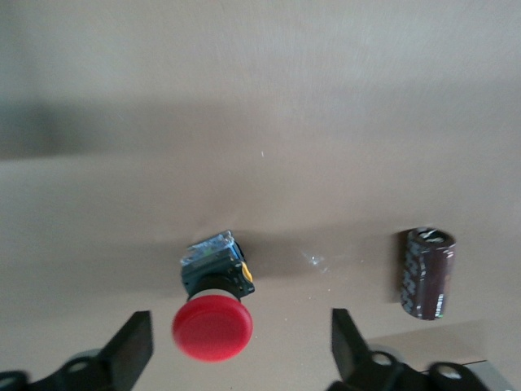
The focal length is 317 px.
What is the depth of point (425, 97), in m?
0.199
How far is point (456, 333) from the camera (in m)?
0.271
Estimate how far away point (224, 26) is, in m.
0.174
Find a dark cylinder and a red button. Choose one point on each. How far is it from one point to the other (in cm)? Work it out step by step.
Dark cylinder: pixel (425, 273), depth ≈ 21.5 cm
Red button: pixel (212, 328), depth ≈ 14.7 cm
Offset in the image plane ≈ 13.6 cm
Depth offset = 21.5 - 14.7 = 6.8 cm
Straight-line distance = sqrt(offset in the image plane^2 + depth offset^2) = sqrt(13.6^2 + 6.8^2) = 15.2 cm
